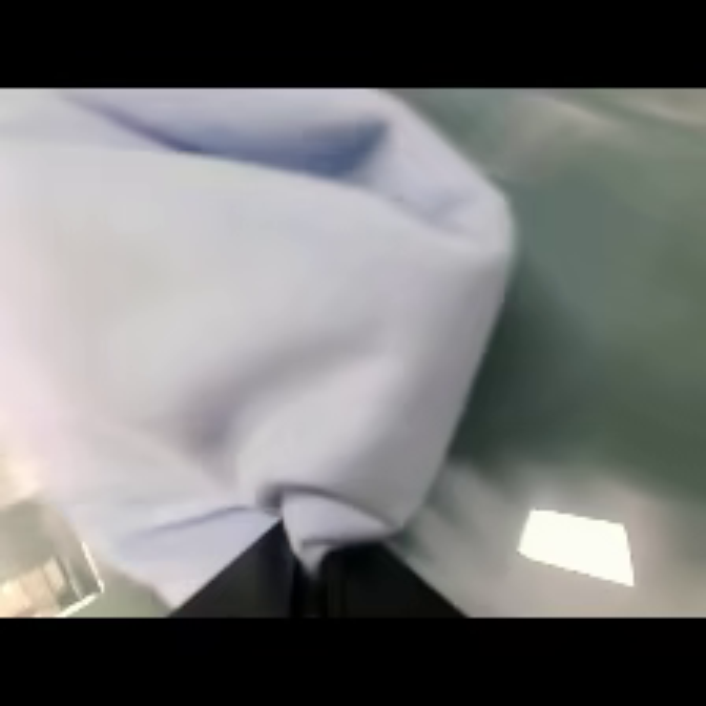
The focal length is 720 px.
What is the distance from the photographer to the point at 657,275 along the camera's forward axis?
0.12 metres

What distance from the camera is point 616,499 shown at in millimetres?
139

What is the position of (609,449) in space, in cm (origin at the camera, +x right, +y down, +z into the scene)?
(5.7, 1.1, 13.6)

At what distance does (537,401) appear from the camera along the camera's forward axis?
144mm

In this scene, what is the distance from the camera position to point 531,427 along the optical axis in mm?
148

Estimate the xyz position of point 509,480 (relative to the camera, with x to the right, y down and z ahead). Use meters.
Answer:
(0.044, 0.019, 0.158)

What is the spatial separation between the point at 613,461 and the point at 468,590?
0.195ft

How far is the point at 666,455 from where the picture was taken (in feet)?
0.42

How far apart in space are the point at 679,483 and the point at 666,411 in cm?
1.4

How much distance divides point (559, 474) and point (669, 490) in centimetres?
2.2

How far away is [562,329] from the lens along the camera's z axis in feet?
0.44

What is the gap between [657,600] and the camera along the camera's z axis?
141 millimetres

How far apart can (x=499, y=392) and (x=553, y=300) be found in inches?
0.99

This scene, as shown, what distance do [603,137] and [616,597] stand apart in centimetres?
9.1

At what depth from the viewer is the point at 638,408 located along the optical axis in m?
0.13

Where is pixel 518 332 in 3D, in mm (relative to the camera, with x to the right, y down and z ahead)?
(41, -12, 141)

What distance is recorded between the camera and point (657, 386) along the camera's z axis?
0.12m

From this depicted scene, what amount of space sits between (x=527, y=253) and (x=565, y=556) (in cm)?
6.6
